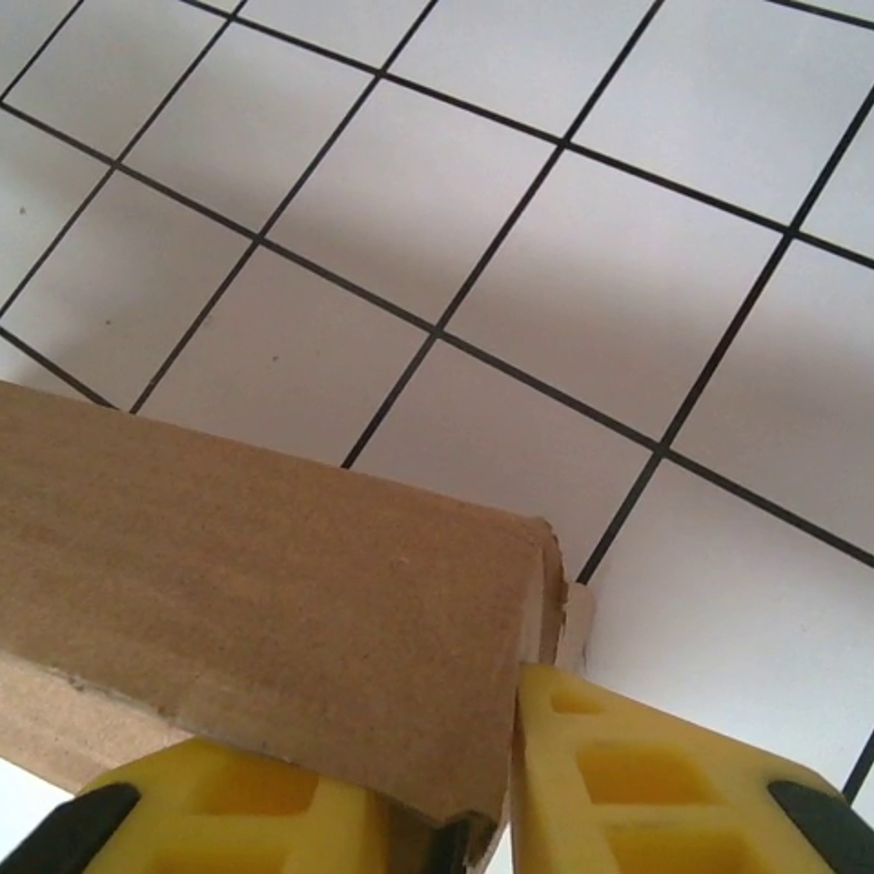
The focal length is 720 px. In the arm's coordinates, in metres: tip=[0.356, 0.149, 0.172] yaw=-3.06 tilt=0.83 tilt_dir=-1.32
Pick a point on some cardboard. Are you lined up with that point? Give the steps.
Cardboard: pixel (88, 583)
Where the gripper would land, going straight down: (448, 710)
Gap right in the image ≈ -0.043 m
Gap up in the image ≈ 0.016 m
Image right, in the arm's axes = (cos(yaw), sin(yaw)) = (cos(-3.06), sin(-3.06)) = (-0.997, -0.082)
Image up, in the arm's axes = (-sin(yaw), cos(yaw)) = (0.082, -0.997)
Move = gap right × image right + gap up × image up = -0.043 × (-0.997, -0.082) + 0.016 × (0.082, -0.997) = (0.044, -0.012) m
Target = tip + move = (0.356, 0.149) + (0.044, -0.012) = (0.400, 0.137) m
Length of the move = √(0.044² + (-0.012)²) = 0.046 m
Lined up (within 0.02 m)? 0.046 ≥ 0.02, so no
